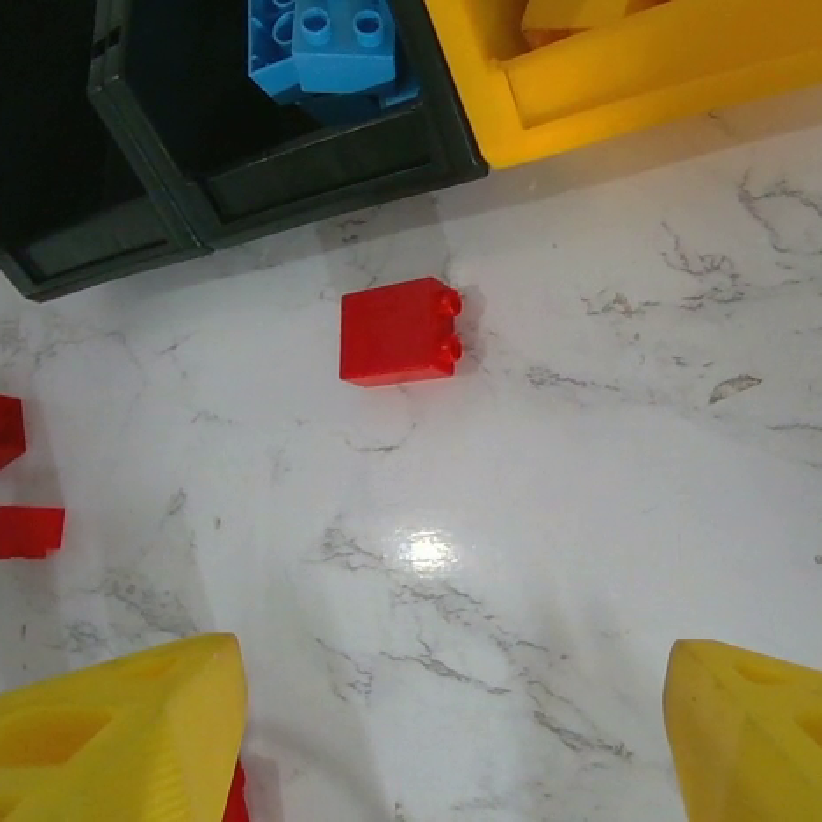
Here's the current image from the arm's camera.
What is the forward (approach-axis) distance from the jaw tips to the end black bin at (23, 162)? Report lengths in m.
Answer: About 0.262 m
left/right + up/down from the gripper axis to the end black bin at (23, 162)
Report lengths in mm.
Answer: 201 mm left, 42 mm up
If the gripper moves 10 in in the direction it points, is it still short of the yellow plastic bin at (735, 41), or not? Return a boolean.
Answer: False
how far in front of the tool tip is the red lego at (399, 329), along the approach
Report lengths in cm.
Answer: About 15.4 cm
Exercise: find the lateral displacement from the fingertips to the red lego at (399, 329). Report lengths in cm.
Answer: 2.0 cm left
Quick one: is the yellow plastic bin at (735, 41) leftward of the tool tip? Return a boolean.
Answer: False
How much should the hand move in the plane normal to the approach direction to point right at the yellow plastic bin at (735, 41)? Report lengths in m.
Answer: 0.070 m right, 0.083 m up
